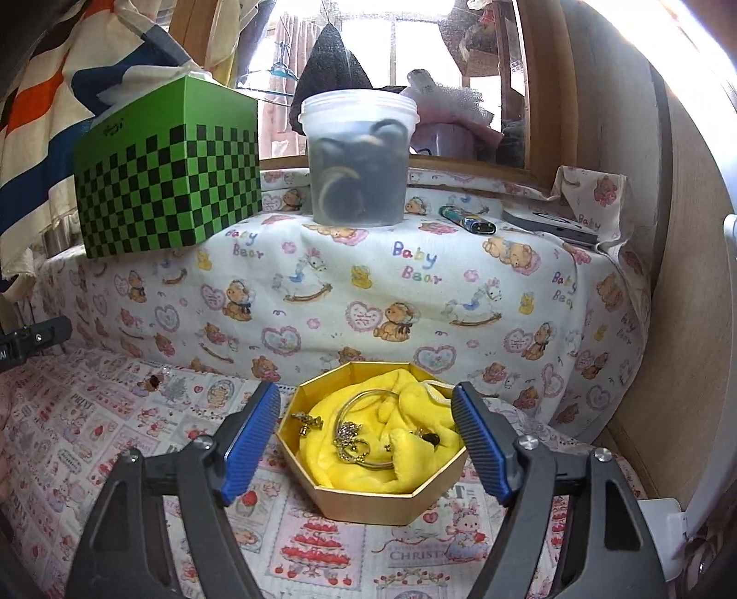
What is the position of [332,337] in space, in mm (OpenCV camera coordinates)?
(-28, 22, 227)

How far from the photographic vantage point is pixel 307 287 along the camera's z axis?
21.1 cm

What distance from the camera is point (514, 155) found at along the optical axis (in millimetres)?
314

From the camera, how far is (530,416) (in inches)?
9.48

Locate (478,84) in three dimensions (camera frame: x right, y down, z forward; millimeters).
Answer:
(580, -1181, 1030)

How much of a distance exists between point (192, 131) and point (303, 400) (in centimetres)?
21.5

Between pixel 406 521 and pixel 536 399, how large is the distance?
0.625 ft

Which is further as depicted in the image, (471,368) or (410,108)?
(471,368)

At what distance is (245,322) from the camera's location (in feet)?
0.744

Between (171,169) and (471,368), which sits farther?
(471,368)

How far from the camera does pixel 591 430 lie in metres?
0.232

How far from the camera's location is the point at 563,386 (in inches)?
7.98

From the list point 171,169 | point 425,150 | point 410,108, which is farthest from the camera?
point 425,150

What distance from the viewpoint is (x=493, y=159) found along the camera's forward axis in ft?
1.153

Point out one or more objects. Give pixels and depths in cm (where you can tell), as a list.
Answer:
- octagonal box (369, 500): 12.1 cm
- bangle (364, 406)

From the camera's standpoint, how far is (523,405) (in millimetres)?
251

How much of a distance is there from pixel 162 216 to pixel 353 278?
0.158 metres

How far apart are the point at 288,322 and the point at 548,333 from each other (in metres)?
0.225
